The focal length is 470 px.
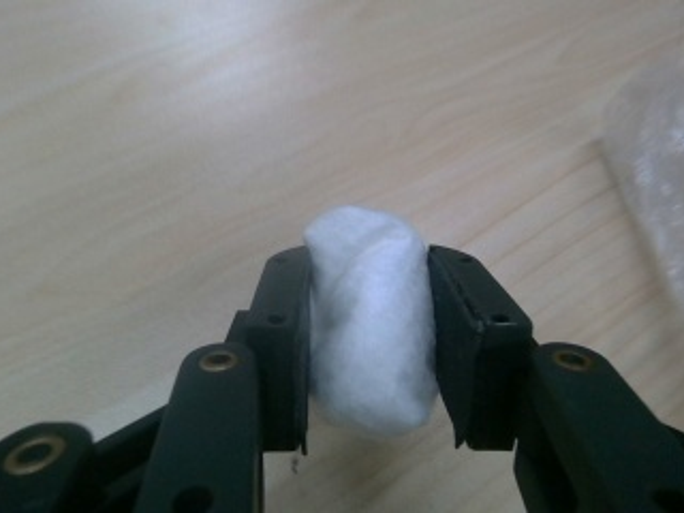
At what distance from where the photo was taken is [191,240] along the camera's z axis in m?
0.152

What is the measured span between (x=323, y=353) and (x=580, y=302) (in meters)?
0.107

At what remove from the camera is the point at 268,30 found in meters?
0.208

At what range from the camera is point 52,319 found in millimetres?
134

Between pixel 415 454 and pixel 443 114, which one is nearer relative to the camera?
pixel 415 454

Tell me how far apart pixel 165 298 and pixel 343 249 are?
65 millimetres

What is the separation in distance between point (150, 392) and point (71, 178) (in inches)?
3.27

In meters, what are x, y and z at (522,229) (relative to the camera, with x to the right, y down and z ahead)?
(0.065, -0.010, 0.171)

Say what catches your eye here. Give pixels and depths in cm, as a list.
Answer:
- wad (368, 315): 9.3 cm

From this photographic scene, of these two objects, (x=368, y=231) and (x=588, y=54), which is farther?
(x=588, y=54)

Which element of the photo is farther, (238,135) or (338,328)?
(238,135)

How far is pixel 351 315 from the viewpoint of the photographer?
9.4 centimetres

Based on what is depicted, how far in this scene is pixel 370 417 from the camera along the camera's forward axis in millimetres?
88

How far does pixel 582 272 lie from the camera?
6.49 inches

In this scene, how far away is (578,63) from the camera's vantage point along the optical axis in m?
0.223

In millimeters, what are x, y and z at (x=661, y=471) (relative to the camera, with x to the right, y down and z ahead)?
(34, 23, 51)

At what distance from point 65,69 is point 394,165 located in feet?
0.454

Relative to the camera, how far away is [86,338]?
5.23 inches
